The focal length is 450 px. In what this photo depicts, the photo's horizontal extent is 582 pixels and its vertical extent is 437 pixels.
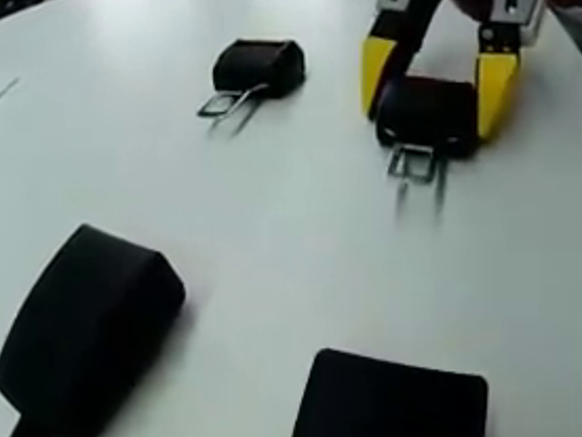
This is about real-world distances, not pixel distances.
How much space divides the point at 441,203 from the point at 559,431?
11.1 cm

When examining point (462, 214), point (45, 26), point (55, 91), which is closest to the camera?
point (462, 214)

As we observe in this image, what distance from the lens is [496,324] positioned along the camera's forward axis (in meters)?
0.145

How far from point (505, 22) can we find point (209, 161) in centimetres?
17.7

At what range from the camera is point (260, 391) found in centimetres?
13.9

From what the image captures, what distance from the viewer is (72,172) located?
250 mm

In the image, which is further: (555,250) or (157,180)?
(157,180)

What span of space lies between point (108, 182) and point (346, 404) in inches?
7.44

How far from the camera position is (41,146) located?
284 millimetres

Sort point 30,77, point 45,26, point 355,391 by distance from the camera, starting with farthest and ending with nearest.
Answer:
point 45,26
point 30,77
point 355,391

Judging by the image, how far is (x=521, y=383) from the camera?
0.127 m

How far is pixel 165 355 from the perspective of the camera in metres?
0.153

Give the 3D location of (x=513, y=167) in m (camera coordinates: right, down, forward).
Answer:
(0.111, -0.029, 0.207)

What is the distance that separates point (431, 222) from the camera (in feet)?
0.604

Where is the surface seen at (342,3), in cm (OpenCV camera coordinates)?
(4.5, -22.1, 41.7)

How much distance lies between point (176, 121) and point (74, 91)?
0.144 m

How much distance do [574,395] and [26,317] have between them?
0.637ft

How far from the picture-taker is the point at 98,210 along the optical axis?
0.720ft

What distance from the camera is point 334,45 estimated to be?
333mm

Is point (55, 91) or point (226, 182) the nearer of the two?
point (226, 182)

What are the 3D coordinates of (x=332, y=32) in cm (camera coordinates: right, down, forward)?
(3.0, -15.7, 35.4)

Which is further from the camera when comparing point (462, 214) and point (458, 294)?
point (462, 214)

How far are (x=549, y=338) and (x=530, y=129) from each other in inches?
5.60
